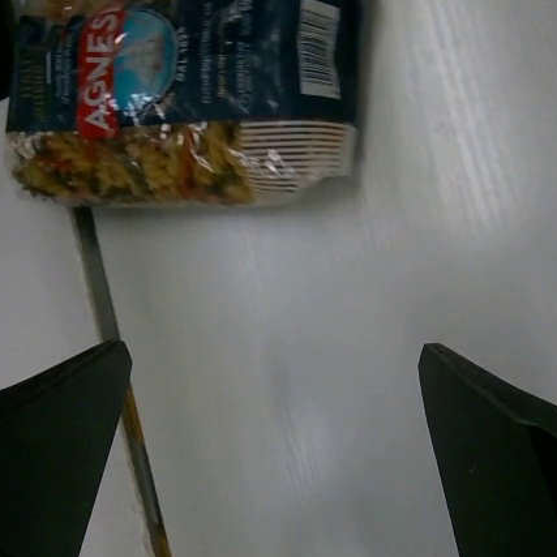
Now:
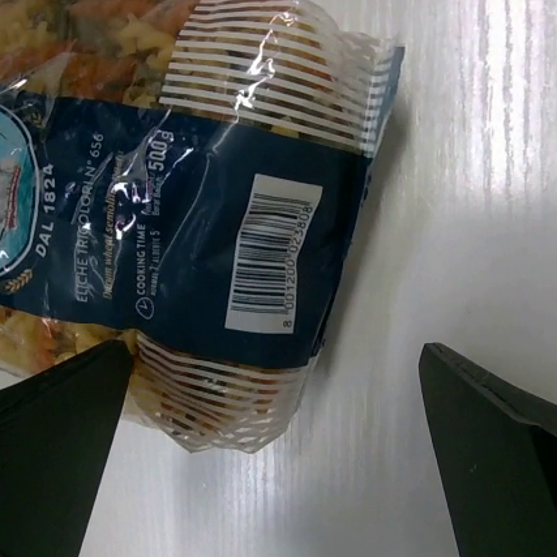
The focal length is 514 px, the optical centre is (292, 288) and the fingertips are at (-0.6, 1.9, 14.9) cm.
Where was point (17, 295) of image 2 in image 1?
[165, 112]
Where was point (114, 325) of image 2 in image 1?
[227, 117]
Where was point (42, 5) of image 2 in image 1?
out of view
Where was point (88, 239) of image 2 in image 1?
[209, 61]
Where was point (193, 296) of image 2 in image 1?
[277, 80]
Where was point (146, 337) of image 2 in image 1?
[246, 120]
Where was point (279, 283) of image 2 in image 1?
[325, 67]
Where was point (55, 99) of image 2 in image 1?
out of view
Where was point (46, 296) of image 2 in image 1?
[184, 106]
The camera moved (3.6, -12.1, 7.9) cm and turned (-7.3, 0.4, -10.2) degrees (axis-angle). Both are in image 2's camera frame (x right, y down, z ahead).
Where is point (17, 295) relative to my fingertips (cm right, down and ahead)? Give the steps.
Match in image 1: (165, 112)
Lens distortion: small
Corrected for the turn = (165, 112) rotated by (7.3, -0.4, 10.2) degrees = (195, 13)
Parallax in y = 13 - 295 = -282 px
Pixels from centre = 13 - 288 = -275 px
Depth = (focal length × move down - pixels from centre × move ahead) / parallax = (514 × (-12.1) - (-275) × 7.9) / (-282) = (-6219.4 - (-2172.5)) / (-282) = -4046.9 / (-282) = 14.4 cm
Right of the camera = (x - centre x) × depth / focal length = (17 - 292) × 14.4 / 514 = -7.7 cm
Down from the camera = (y - centre y) × depth / focal length = (295 - 288) × 14.4 / 514 = 0.2 cm
From the fingertips = (right, down, depth) - fingertips = (-7.7, 0.2, 14.4) - (-0.6, 1.9, 14.9) = (-7.1, -1.7, -0.5) cm
Between the fingers? no
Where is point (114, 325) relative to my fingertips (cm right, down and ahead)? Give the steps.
Match in image 1: (227, 117)
Lens distortion: small
Corrected for the turn = (227, 117) rotated by (7.3, -0.4, 10.2) degrees = (259, 31)
Parallax in y = 31 - 325 = -294 px
Pixels from centre = 31 - 288 = -257 px
Depth = (focal length × move down - pixels from centre × move ahead) / parallax = (514 × (-12.1) - (-257) × 7.9) / (-294) = (-6219.4 - (-2030.3)) / (-294) = -4189.1 / (-294) = 14.2 cm
Right of the camera = (x - centre x) × depth / focal length = (114 - 292) × 14.2 / 514 = -4.9 cm
Down from the camera = (y - centre y) × depth / focal length = (325 - 288) × 14.2 / 514 = 1.0 cm
From the fingertips = (right, down, depth) - fingertips = (-4.9, 1.0, 14.2) - (-0.6, 1.9, 14.9) = (-4.3, -0.9, -0.7) cm
Between the fingers? maybe
